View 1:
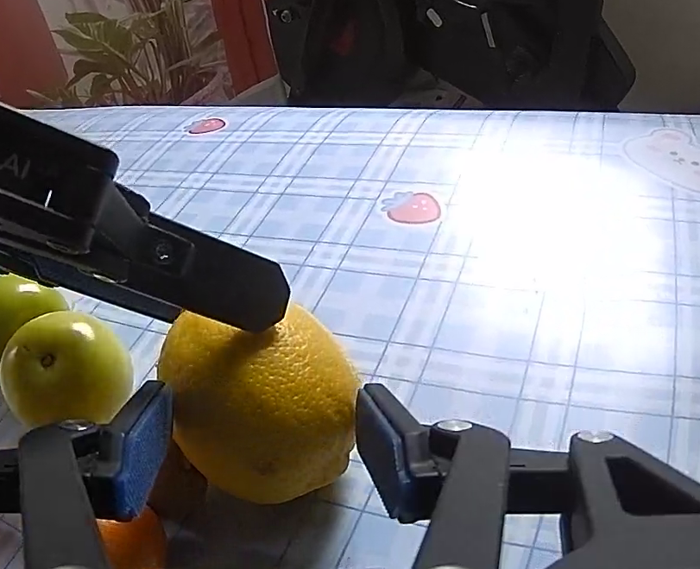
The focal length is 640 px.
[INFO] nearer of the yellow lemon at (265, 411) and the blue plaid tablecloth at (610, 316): the yellow lemon
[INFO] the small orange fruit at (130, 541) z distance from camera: 0.15 meters
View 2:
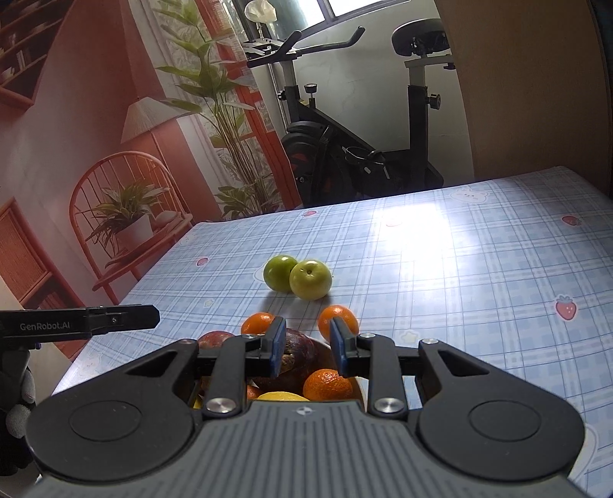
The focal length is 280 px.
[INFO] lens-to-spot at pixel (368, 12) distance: 0.88 meters
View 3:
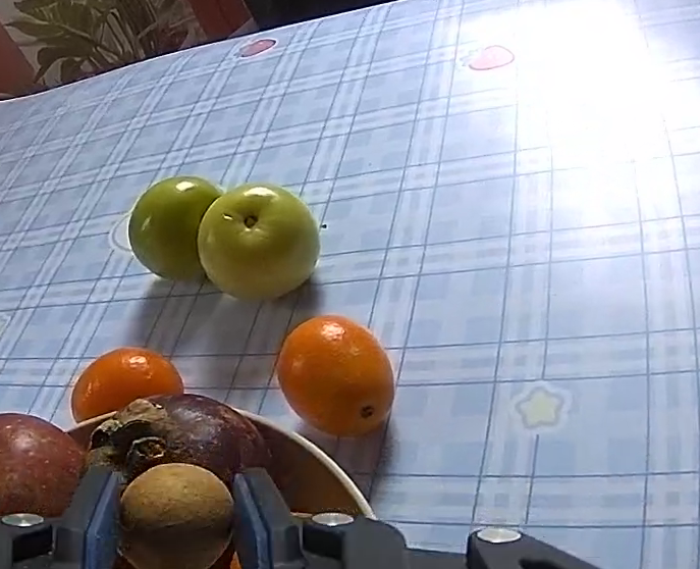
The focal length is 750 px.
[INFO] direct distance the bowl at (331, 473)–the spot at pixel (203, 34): 1.10 meters
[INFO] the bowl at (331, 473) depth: 0.21 meters
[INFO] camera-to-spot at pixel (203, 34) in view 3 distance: 1.18 meters
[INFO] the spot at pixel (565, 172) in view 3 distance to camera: 0.30 meters
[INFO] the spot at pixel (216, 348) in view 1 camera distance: 0.14 meters
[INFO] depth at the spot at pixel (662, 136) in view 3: 0.29 meters
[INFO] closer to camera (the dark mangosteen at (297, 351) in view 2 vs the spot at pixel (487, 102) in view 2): the dark mangosteen at (297, 351) in view 2
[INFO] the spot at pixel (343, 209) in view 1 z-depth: 0.30 meters
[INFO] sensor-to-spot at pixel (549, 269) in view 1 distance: 0.24 meters
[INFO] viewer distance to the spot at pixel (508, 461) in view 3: 0.22 meters
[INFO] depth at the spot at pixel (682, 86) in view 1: 0.98 meters
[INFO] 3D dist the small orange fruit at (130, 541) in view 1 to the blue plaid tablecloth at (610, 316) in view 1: 0.17 meters
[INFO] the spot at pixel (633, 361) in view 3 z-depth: 0.23 meters
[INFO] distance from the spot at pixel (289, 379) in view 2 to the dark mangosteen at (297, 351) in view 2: 0.02 meters
